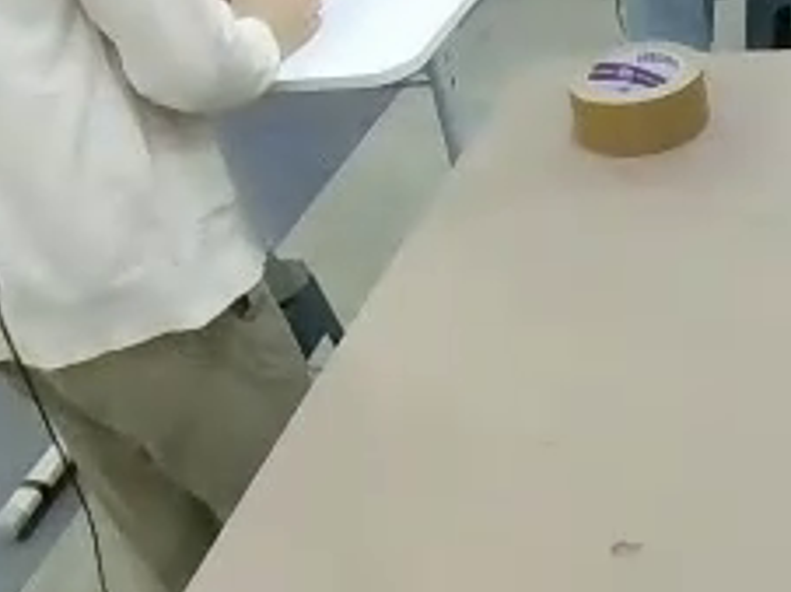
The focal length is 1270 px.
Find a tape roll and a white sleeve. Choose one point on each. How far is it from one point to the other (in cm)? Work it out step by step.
Tape roll: pixel (645, 96), depth ~ 95.2 cm
White sleeve: pixel (194, 57), depth ~ 99.2 cm
Difference in the image plane ~ 36.8 cm
Depth difference = 99.2 - 95.2 = 4.0 cm
Distance = sqrt(difference in the image plane**2 + depth difference**2) = sqrt(36.8**2 + 4.0**2) = 37.0 cm
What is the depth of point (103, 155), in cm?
101.4
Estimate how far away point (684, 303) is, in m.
0.823
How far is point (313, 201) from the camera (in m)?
2.748
